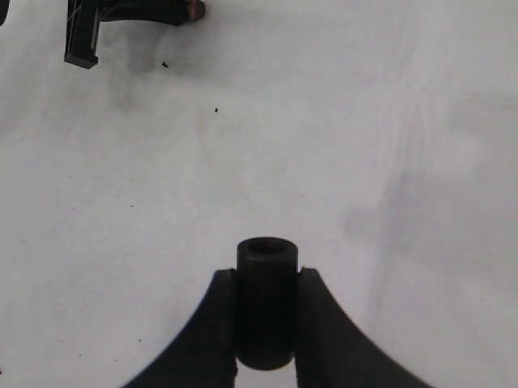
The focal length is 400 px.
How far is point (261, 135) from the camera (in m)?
0.343
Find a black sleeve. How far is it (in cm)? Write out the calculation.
Location: (266, 310)
Edge pixels: (266, 237), (266, 370)
Size in pixels = 370 - 237 = 133 px
True size ~ 3.6 cm
Depth = focal length * true size / size in pixels = 400 * 3.6 / 133 = 10.8 cm
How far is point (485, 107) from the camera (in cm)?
32.4
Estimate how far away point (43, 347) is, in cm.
32.4
